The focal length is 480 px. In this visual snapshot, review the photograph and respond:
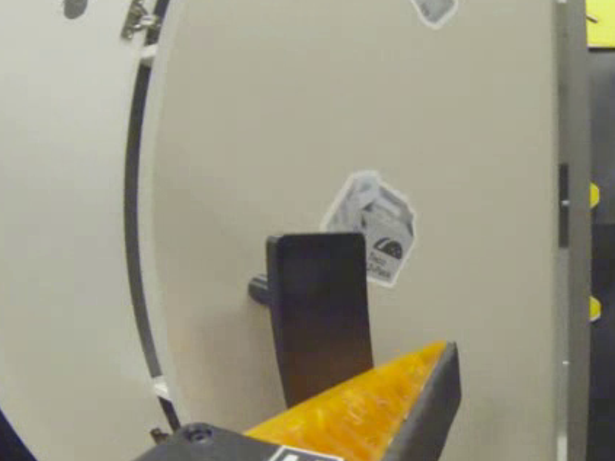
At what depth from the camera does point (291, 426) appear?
0.370 feet

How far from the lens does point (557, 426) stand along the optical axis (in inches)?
10.70

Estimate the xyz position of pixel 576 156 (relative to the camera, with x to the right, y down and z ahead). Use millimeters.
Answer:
(165, -52, 247)

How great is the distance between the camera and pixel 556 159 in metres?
0.252

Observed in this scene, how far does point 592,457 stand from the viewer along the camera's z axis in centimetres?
70.0

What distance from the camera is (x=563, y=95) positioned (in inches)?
9.83

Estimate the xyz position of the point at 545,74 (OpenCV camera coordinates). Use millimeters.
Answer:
(143, -111, 244)

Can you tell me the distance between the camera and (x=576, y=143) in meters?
0.246

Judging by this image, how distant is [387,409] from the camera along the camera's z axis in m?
0.119

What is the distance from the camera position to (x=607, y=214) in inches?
24.95

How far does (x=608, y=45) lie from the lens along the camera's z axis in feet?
2.052
